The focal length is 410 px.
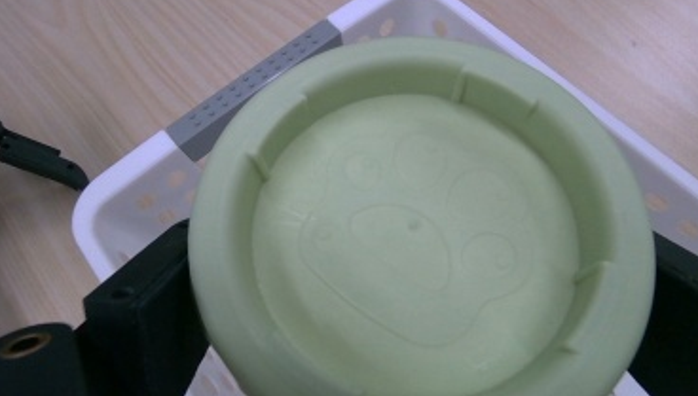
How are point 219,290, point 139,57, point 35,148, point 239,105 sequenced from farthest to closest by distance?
point 139,57 → point 35,148 → point 239,105 → point 219,290

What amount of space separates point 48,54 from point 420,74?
0.30m

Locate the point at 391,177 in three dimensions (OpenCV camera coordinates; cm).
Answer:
(0.8, -0.4, 7.6)

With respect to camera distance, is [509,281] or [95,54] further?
[95,54]

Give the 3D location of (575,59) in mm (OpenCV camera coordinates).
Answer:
(139, -85, 247)

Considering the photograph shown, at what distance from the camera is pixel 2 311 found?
218 mm

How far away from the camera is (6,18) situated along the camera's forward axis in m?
0.29

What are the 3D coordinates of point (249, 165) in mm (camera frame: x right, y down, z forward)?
(-17, -6, 72)

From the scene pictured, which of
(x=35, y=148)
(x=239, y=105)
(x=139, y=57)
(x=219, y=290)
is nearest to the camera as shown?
(x=219, y=290)

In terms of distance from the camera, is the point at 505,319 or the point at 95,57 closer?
the point at 505,319

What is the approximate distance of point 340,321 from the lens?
0.220 feet

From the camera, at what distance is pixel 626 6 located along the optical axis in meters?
0.26

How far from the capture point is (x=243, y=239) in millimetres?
70

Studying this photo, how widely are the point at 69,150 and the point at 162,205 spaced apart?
0.407 feet

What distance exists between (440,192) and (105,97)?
0.26 meters

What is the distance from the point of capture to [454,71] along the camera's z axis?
7.8 centimetres

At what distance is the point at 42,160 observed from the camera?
0.21 m

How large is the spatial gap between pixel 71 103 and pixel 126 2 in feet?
0.27

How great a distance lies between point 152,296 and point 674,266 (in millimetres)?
82

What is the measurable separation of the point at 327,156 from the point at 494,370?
0.152 feet

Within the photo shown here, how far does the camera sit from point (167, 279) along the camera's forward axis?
0.07m

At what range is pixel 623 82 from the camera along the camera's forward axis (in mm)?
239
